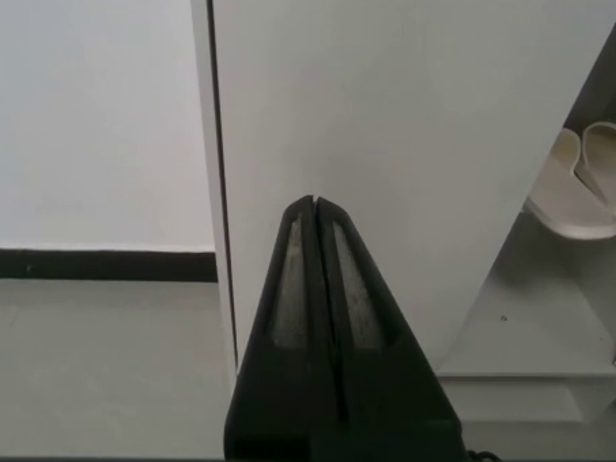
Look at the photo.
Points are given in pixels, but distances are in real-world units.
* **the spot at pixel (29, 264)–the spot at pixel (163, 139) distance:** 31 cm
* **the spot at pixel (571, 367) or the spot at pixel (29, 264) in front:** the spot at pixel (571, 367)
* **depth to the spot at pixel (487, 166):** 29 cm
